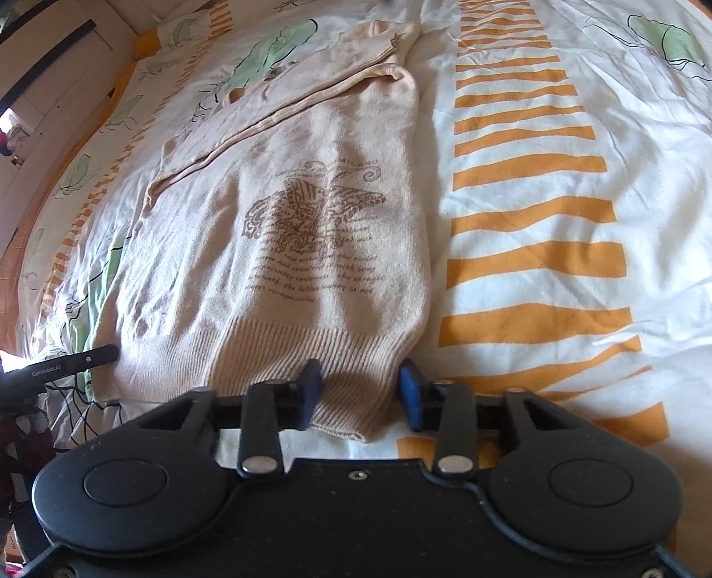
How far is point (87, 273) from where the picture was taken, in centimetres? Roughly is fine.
around 40 centimetres
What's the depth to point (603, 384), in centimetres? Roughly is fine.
around 10 centimetres
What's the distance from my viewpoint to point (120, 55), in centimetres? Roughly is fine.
around 87 centimetres
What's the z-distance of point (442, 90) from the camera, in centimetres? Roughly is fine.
around 23 centimetres
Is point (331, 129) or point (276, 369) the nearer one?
point (276, 369)
